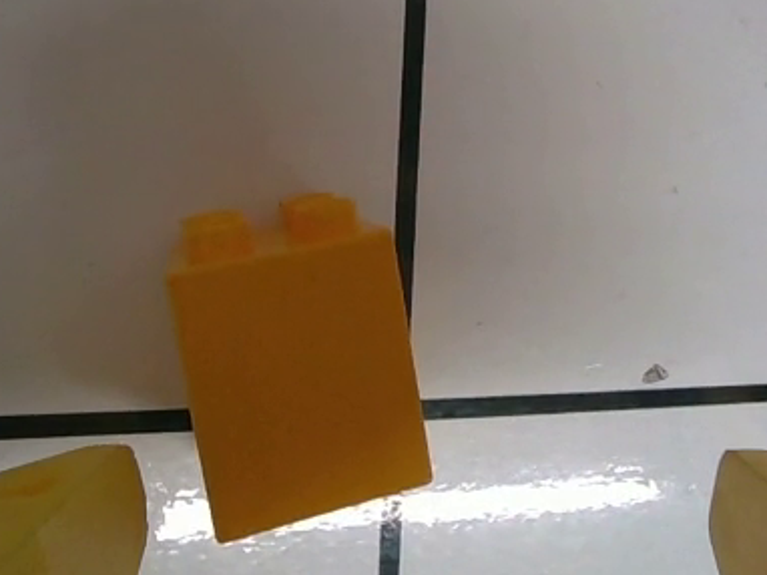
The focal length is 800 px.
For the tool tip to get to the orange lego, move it 0.02 m left, 0.00 m up and 0.02 m forward.
